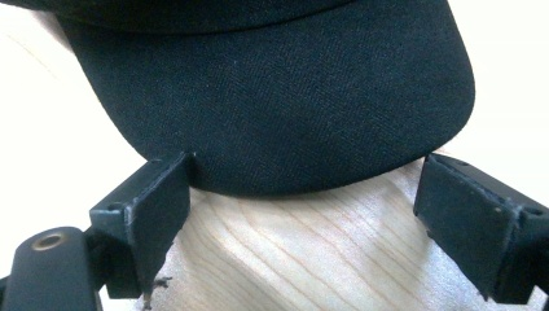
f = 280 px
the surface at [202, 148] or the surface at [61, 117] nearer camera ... the surface at [202, 148]
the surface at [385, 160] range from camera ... 11.3 cm
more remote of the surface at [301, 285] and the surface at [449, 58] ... the surface at [449, 58]
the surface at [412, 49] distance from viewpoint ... 12.4 cm
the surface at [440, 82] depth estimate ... 12.4 cm
